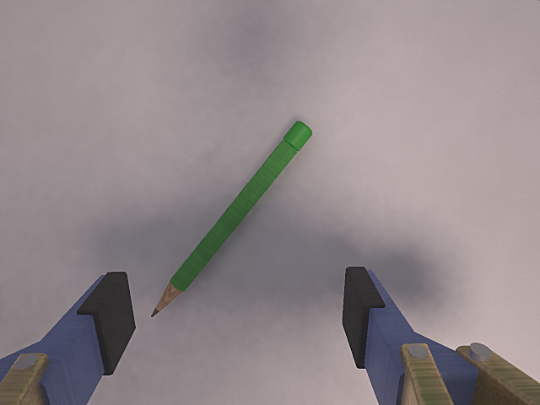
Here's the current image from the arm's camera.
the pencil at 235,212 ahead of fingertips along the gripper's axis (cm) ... 4.0
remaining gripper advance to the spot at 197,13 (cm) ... 11.0
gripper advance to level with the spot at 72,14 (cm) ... 14.5
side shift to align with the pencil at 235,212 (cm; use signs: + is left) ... 0.3
